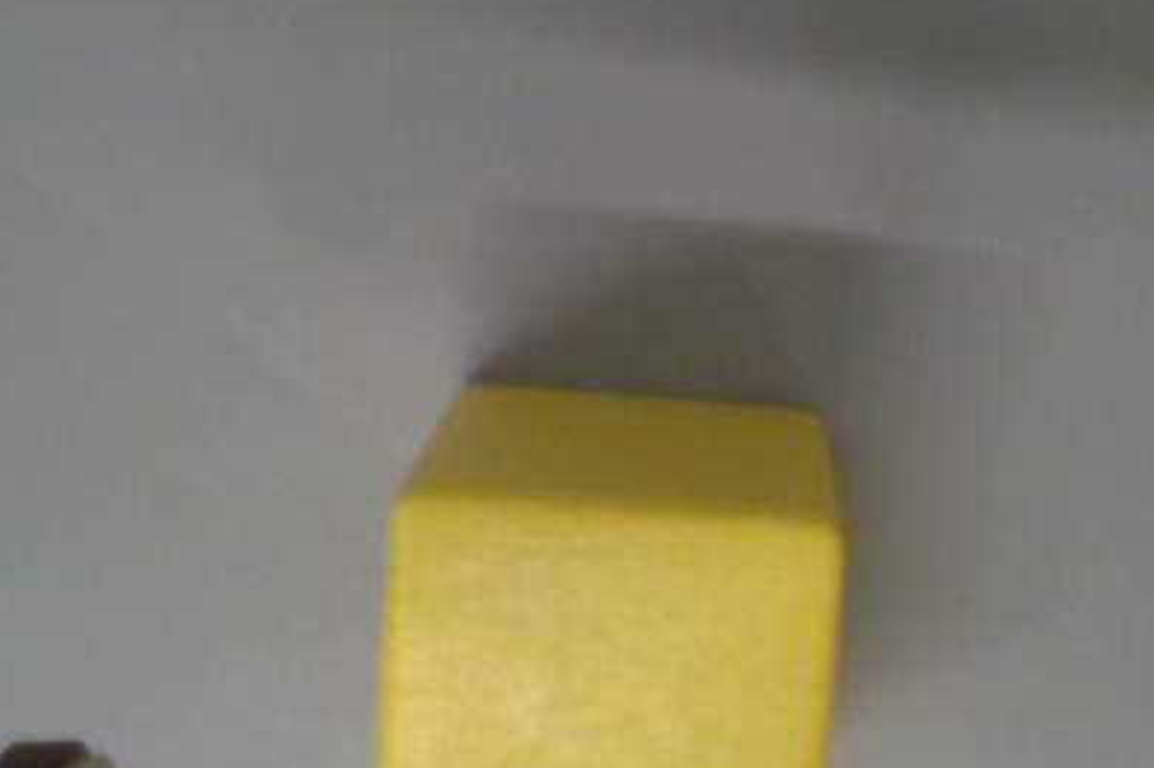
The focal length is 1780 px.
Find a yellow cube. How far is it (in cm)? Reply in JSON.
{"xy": [613, 561], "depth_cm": 17.1}
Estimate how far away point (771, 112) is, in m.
0.21
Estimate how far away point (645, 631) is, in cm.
17.1
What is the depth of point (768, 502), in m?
0.18
